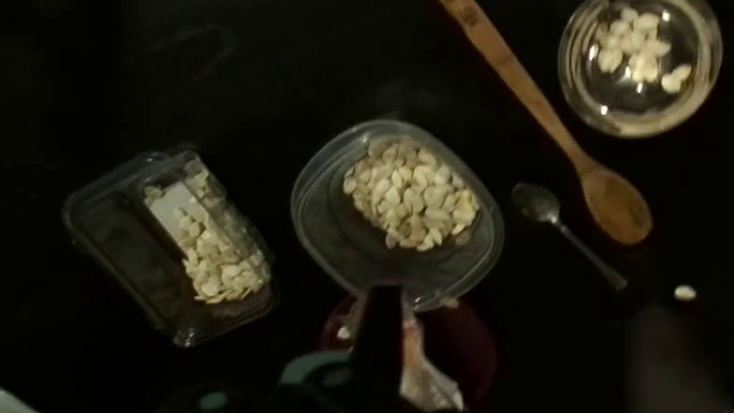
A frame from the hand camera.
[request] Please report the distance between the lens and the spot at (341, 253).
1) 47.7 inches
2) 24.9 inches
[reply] 2
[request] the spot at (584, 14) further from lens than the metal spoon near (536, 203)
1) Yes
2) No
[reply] 2
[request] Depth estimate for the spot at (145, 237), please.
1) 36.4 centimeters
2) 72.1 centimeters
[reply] 2
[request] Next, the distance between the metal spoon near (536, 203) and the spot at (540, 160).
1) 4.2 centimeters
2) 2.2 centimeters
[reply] 1
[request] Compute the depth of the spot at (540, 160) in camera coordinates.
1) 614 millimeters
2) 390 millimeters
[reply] 1
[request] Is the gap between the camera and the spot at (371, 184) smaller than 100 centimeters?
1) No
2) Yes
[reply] 2
